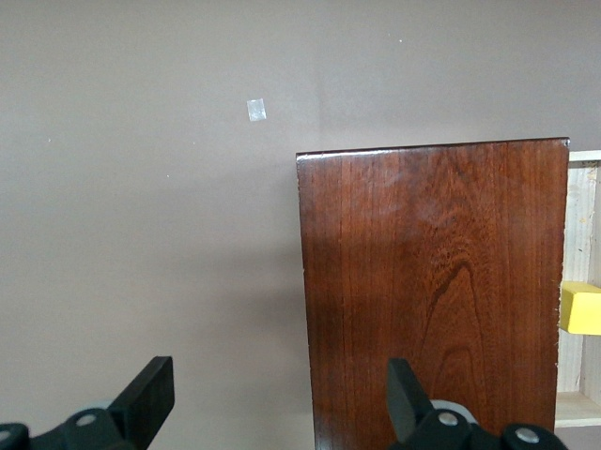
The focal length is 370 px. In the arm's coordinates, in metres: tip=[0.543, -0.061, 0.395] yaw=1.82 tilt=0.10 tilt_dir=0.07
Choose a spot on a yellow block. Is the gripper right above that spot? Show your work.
Yellow block: at (580, 297)
Spot straight below the gripper: (301, 221)
Error right in the picture ≈ 0.315 m
Error up in the picture ≈ -0.066 m
Picture right, in the arm's axes = (cos(yaw), sin(yaw)) = (cos(1.82), sin(1.82)) = (-0.247, 0.969)
Picture up, in the arm's axes = (-sin(yaw), cos(yaw)) = (-0.969, -0.247)
Move = error right × picture right + error up × picture up = 0.315 × (-0.247, 0.969) + (-0.066) × (-0.969, -0.247) = (-0.014, 0.322) m
Goal = tip + move = (0.543, -0.061) + (-0.014, 0.322) = (0.529, 0.261) m
Distance to move = √((-0.014)² + 0.322²) = 0.322 m
Lined up (within 0.02 m)? 0.322 ≥ 0.02, so no
